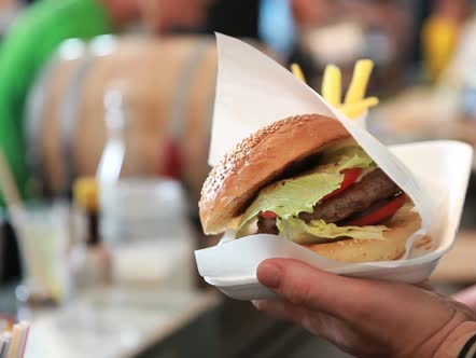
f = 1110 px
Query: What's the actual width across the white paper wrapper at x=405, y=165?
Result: About 6.1 inches.
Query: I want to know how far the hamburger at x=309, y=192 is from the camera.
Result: About 24.5 inches.
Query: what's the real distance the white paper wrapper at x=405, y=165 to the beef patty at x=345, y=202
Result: About 2.7 inches.
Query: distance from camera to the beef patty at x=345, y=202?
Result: About 25.3 inches.
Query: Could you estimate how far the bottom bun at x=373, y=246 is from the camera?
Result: About 24.5 inches.
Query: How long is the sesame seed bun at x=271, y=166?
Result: About 4.6 inches.
